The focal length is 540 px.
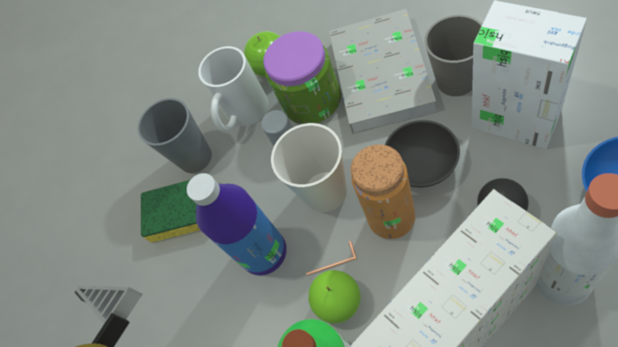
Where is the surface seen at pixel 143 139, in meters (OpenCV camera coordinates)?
(-0.219, -0.045, 0.719)

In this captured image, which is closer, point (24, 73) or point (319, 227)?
point (319, 227)

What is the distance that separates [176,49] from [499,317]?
26.41 inches

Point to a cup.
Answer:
(452, 46)

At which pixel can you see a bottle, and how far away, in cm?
(583, 244), 46.3 cm

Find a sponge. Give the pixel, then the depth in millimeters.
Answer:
(167, 213), 746 millimeters

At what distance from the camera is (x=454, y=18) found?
703 mm

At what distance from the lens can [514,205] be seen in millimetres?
487

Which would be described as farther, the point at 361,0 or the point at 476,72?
the point at 361,0

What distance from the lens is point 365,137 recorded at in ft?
2.481

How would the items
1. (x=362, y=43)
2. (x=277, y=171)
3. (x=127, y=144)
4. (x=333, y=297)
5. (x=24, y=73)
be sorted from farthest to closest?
(x=24, y=73), (x=127, y=144), (x=362, y=43), (x=277, y=171), (x=333, y=297)

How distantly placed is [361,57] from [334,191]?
230 millimetres

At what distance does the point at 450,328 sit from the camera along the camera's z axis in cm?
45.2

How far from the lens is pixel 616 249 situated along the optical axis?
468 mm

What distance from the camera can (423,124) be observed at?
712 millimetres

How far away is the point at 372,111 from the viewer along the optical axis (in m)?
0.740

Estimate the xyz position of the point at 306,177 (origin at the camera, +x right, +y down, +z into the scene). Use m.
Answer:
(-0.003, 0.005, 0.734)

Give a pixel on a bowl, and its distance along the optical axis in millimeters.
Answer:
(425, 151), 718 millimeters

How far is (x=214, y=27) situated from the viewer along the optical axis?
3.053 ft

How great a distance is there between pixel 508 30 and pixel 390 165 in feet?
0.621

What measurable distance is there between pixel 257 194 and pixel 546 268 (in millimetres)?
380
